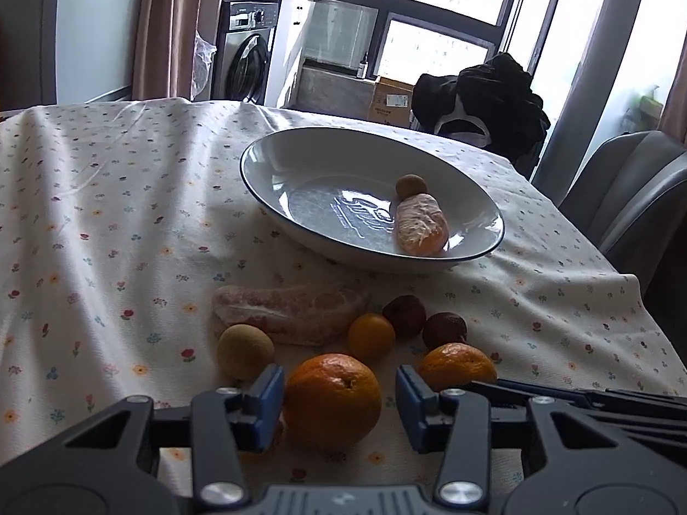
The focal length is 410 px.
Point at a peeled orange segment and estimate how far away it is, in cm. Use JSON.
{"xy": [421, 224], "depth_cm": 29.6}
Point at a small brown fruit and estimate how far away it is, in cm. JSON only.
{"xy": [405, 310], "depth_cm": 22.4}
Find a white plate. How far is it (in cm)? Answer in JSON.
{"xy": [326, 182], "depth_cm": 34.5}
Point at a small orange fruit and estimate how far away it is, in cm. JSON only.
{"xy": [332, 405], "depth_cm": 15.4}
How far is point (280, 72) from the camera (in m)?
2.184
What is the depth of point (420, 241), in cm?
28.3
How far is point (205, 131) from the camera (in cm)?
38.6
